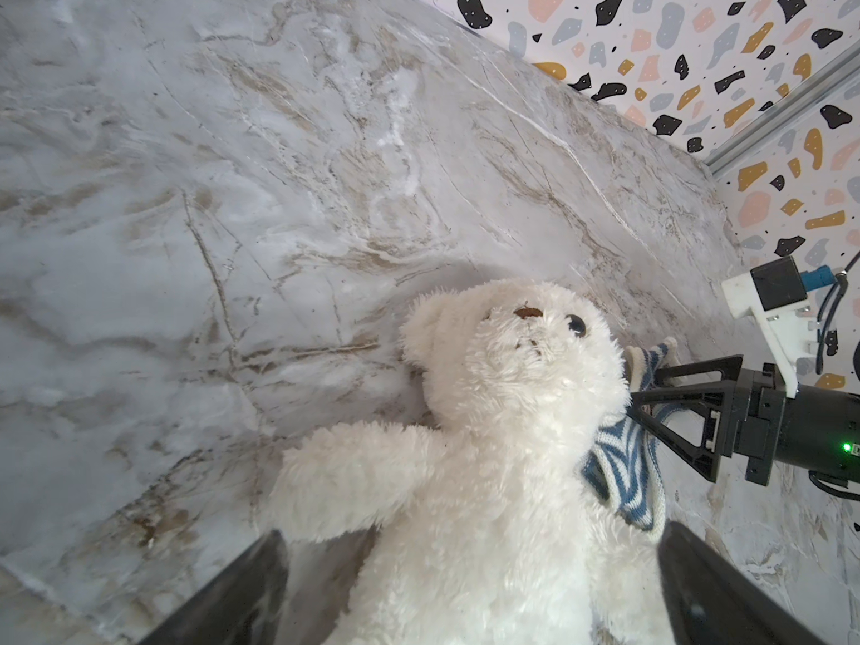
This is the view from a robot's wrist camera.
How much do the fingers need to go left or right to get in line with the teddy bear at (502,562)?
14 millimetres to the right
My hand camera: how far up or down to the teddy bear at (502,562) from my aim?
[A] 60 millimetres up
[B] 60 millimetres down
B
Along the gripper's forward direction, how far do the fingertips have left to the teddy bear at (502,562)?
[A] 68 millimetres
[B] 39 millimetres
B
